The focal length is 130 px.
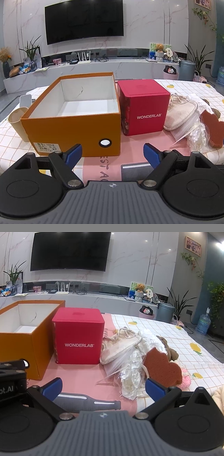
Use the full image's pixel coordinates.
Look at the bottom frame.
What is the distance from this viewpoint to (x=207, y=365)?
421mm

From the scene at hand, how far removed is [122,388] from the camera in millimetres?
259

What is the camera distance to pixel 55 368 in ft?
0.965

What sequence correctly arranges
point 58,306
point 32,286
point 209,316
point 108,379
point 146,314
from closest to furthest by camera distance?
point 108,379 < point 58,306 < point 146,314 < point 32,286 < point 209,316

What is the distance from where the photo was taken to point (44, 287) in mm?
1777

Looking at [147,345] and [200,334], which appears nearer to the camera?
[147,345]

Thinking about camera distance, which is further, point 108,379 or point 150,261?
point 150,261

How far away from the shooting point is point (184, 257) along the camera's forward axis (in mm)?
1682

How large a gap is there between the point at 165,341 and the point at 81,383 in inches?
11.96

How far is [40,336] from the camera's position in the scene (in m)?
0.239

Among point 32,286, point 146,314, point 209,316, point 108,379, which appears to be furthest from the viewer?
point 209,316

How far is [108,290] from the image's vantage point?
1955 mm

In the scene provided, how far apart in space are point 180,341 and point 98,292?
5.536 ft

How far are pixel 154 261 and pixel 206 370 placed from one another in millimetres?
2001

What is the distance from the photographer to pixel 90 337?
0.958 feet

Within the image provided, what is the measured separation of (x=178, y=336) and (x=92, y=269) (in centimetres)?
160.0

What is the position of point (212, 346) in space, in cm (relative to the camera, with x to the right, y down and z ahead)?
(180.2, 2.6, 179.1)

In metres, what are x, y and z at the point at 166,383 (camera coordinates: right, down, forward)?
(0.123, 0.086, 0.263)

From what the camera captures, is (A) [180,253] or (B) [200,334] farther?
(B) [200,334]

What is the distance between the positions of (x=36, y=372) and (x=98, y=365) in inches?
6.31

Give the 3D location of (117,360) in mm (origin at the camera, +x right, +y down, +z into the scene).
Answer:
(12, 35, 273)

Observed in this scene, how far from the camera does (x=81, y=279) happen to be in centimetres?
180.3

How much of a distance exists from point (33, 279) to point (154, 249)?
2.049 meters
